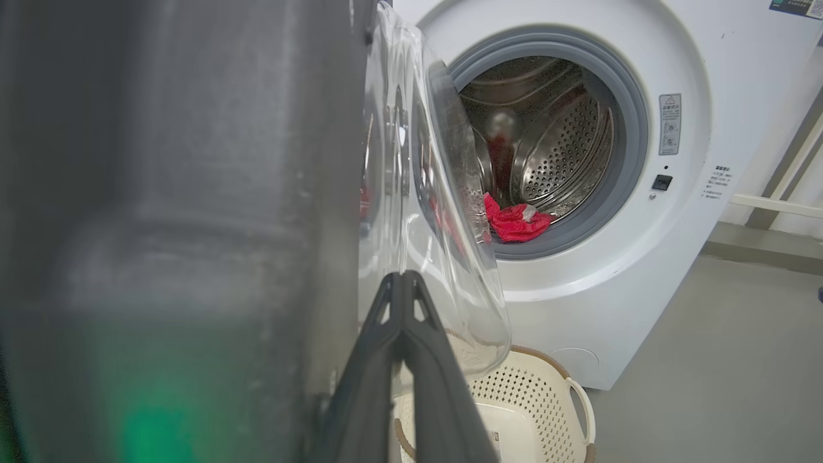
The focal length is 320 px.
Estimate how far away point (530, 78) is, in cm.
65.3
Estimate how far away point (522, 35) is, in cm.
38.3
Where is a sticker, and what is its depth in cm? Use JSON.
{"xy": [670, 100], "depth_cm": 38.7}
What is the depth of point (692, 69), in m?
0.36
